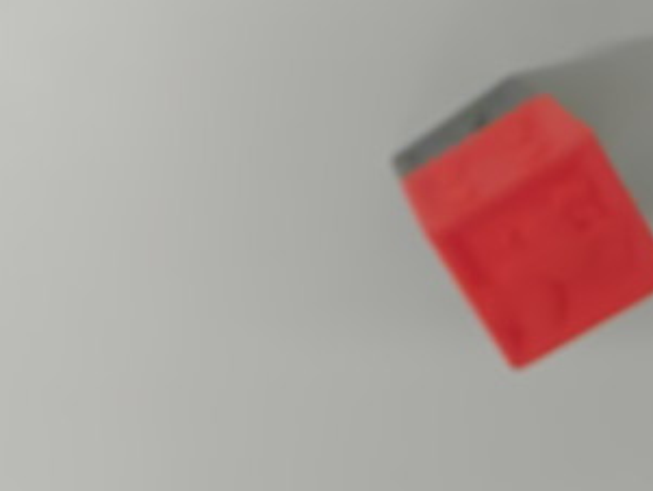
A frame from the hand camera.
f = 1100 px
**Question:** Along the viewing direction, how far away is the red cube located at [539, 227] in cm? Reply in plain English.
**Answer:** Measured from the camera, the red cube located at [539, 227] is 32.1 cm away.

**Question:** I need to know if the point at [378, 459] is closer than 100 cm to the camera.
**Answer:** Yes

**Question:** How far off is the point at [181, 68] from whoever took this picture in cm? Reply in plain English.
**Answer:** The distance from the camera to the point at [181, 68] is 40.3 cm.

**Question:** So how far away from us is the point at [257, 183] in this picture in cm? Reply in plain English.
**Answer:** The depth at the point at [257, 183] is 41.8 cm.

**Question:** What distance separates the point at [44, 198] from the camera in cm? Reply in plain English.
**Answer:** From the look of it, the point at [44, 198] is 41.6 cm from the camera.

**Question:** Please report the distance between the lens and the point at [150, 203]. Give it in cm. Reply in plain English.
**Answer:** The point at [150, 203] sits 41.8 cm from the camera.

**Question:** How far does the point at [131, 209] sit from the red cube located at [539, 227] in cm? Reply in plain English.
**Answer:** In the real scene, the red cube located at [539, 227] and the point at [131, 209] are separated by 16.8 cm, point to point.

